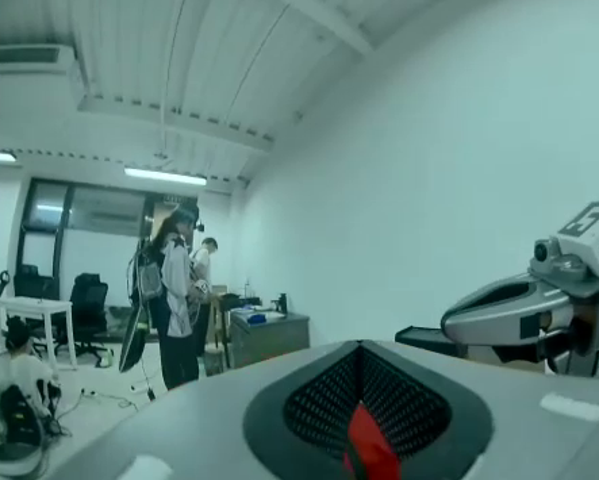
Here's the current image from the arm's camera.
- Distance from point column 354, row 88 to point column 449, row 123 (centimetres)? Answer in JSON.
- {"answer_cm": 97.1}
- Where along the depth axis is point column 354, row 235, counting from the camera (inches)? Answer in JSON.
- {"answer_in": 49.5}
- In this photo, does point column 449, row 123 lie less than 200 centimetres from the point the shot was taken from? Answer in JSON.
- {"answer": true}
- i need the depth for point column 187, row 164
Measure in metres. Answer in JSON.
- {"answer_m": 3.201}
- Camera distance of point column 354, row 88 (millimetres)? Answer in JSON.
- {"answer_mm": 1405}
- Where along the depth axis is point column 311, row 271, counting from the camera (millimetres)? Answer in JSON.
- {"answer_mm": 1638}
